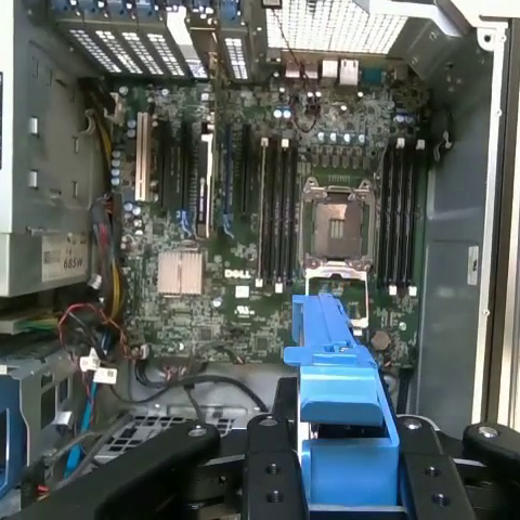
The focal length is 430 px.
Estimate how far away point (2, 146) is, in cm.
28.8
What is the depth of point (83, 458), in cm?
37.0
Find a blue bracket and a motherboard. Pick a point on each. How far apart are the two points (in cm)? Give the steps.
Blue bracket: at (341, 389), depth ≈ 10.7 cm
Motherboard: at (276, 190), depth ≈ 44.1 cm
Offset in the image plane ≈ 11.2 cm
Depth offset = 44.1 - 10.7 = 33.4 cm
Total distance = √(offset in the image plane² + depth offset²) = √(11.2² + 33.4²) = 35.2 cm
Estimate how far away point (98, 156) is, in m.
0.42
